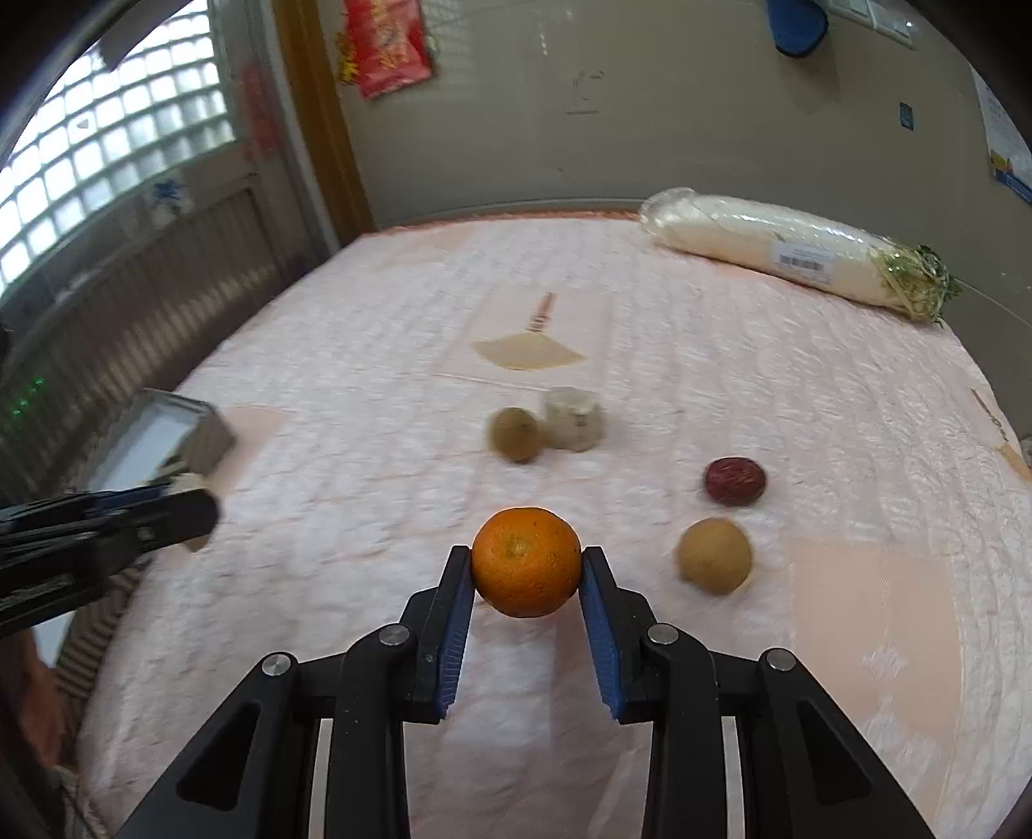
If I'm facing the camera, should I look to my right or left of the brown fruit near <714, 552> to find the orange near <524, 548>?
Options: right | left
right
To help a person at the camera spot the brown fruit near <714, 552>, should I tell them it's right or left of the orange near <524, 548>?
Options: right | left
right
